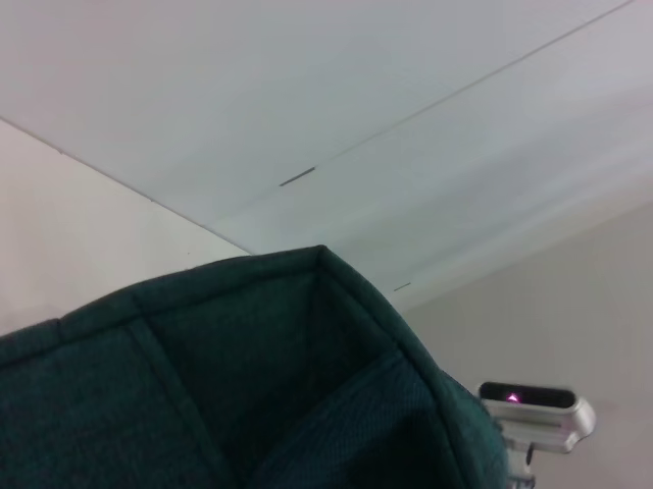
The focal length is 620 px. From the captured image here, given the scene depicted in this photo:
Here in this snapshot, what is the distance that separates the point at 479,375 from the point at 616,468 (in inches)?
14.31

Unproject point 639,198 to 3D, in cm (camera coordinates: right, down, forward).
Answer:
(68.0, -10.5, 133.8)

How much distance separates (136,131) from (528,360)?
123.6 centimetres

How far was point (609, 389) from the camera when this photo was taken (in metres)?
1.448

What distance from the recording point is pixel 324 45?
0.481 m

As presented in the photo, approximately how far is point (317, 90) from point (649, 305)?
1196mm

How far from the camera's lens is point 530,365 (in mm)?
1490

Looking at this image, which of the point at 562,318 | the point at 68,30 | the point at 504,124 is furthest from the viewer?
the point at 562,318

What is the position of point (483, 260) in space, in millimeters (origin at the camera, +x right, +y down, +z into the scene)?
(355, 29, 1357)

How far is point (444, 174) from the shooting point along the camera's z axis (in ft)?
2.663

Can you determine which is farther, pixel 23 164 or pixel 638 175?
pixel 638 175

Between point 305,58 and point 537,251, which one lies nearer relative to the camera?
point 305,58

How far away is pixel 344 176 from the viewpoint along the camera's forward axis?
2.329 feet

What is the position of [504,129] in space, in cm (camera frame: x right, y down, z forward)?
(22.1, -14.1, 74.8)

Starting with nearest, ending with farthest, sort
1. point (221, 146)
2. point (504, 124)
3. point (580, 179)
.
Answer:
point (221, 146) → point (504, 124) → point (580, 179)

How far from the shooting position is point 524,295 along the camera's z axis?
1499 mm

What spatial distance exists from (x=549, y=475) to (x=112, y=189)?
1.317 metres

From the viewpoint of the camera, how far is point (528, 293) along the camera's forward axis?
149.8 centimetres

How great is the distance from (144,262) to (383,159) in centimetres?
29.7

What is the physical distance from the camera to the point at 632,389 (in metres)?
1.436

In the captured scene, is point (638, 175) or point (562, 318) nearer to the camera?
point (638, 175)

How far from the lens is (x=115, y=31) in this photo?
0.395 m

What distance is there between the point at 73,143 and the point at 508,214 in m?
0.798
